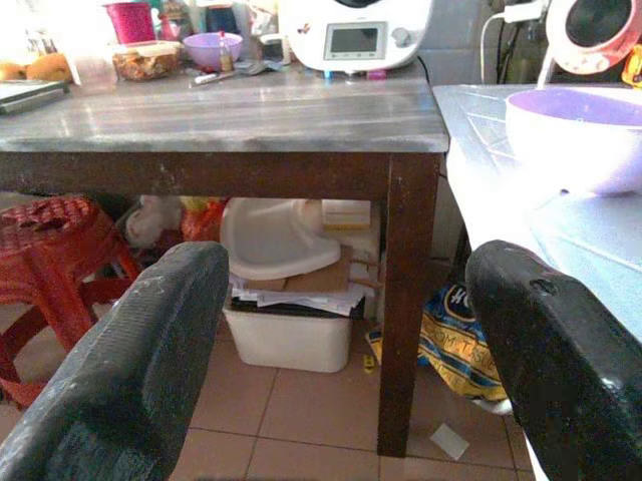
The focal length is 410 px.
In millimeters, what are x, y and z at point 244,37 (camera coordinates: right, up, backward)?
(-211, 519, -1056)

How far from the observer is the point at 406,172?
1.681ft

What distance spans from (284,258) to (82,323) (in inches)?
18.15

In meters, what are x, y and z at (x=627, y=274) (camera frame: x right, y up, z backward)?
(0.166, -0.020, -0.225)

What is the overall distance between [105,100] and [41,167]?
227 millimetres

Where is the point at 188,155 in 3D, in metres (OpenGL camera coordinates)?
(-0.181, 0.108, -0.536)

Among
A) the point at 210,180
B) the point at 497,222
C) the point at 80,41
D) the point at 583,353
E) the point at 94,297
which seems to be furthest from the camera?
the point at 94,297

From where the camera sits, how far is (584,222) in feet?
0.907

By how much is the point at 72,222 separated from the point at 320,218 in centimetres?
59.8

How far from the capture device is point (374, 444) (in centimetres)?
90.2

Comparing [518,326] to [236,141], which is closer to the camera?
[518,326]

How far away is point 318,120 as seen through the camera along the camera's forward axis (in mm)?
552

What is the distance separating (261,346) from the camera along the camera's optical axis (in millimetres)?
1029

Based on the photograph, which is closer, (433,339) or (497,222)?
(497,222)

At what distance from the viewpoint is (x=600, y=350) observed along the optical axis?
60 mm

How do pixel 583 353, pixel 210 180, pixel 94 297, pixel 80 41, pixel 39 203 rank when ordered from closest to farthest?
pixel 583 353 → pixel 210 180 → pixel 80 41 → pixel 39 203 → pixel 94 297

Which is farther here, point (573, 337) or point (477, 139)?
point (477, 139)

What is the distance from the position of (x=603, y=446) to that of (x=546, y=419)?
0.042 ft

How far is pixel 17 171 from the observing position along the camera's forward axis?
0.592 m

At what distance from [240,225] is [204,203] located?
0.427 ft

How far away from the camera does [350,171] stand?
0.532 metres

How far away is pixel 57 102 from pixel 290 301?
60.1 cm

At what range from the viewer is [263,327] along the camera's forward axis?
97.9 cm
